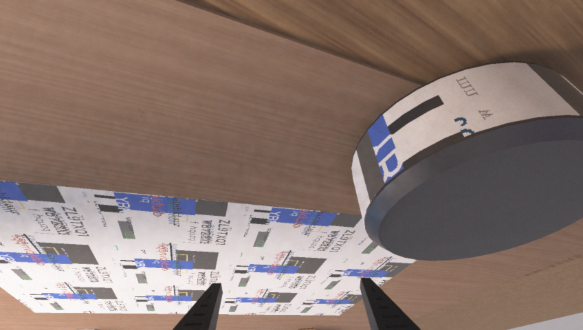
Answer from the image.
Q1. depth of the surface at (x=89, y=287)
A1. Its depth is about 230 millimetres.

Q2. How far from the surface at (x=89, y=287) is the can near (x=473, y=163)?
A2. My estimate is 272 millimetres.

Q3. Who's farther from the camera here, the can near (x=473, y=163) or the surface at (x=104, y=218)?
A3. The surface at (x=104, y=218) lies farther out.

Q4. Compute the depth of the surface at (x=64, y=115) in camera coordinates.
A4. The camera is 105 millimetres from the surface at (x=64, y=115).

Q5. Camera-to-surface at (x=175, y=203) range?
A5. Depth: 150 millimetres.

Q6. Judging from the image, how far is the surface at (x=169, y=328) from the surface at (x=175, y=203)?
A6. 270 millimetres or so.

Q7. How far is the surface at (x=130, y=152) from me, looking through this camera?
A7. That's 120 millimetres.

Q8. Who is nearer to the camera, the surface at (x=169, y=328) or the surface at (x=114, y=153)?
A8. I'd say the surface at (x=114, y=153).

